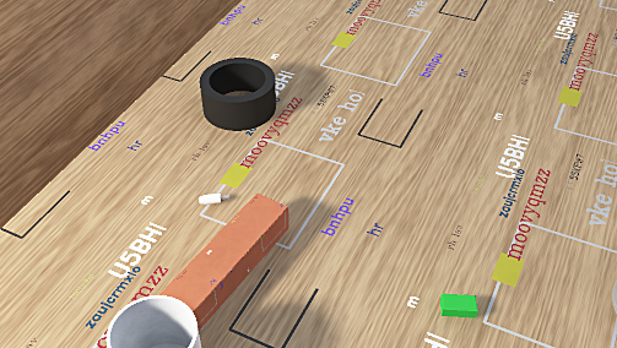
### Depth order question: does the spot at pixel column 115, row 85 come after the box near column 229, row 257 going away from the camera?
yes

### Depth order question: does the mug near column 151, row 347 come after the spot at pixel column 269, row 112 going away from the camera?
no

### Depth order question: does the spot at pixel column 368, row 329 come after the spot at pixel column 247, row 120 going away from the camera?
no

